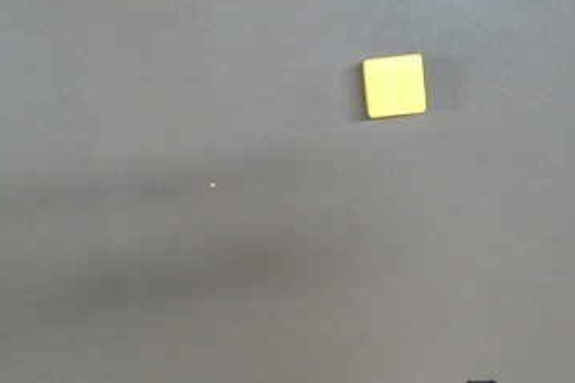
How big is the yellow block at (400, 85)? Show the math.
Real span ~ 5.4 cm
Edge pixels: (362, 90), (426, 83)
Apparent span = sqrt((426 - 362)**2 + (90 - 83)**2) = 64 px
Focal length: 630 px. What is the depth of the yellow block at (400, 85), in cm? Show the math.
Distance = focal length * real span / apparent span = 630 * 5.4 / 64 = 53.2 cm
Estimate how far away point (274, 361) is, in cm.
62.7
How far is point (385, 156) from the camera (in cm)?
58.9
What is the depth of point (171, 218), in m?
0.605
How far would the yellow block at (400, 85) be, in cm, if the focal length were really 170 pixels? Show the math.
Distance = focal length * real span / apparent span = 170 * 5.4 / 64 = 14.3 cm
